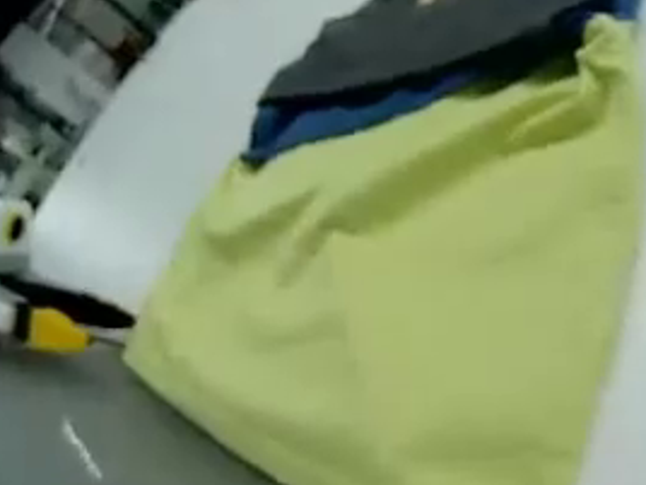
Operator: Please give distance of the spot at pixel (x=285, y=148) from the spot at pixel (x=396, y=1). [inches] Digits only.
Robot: 6.7
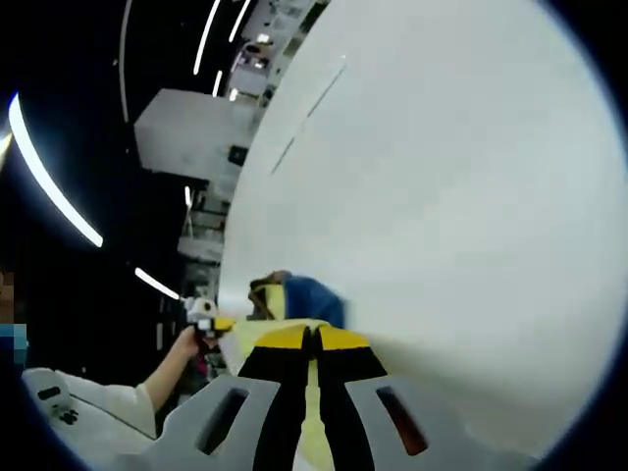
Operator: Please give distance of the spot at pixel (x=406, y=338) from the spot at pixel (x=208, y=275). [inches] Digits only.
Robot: 234.1
